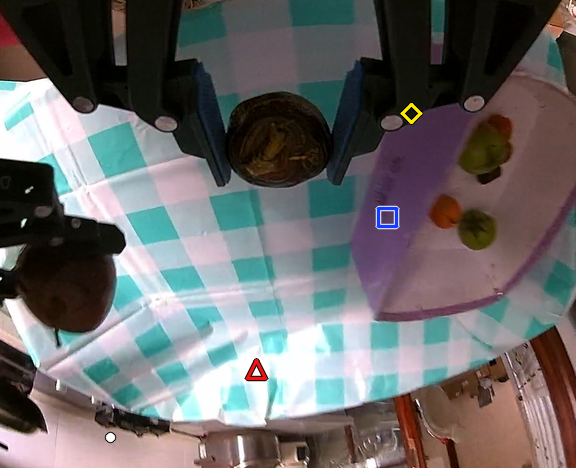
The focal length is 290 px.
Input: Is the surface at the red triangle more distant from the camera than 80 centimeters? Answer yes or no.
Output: no
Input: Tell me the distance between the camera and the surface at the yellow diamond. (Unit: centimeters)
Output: 7.0 centimeters
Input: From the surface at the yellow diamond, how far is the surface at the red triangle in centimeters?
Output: 58.2 centimeters
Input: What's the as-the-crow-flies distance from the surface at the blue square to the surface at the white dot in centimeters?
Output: 120.6 centimeters
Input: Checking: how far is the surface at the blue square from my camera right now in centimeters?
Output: 27.9 centimeters
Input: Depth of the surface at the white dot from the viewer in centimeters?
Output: 73.9 centimeters
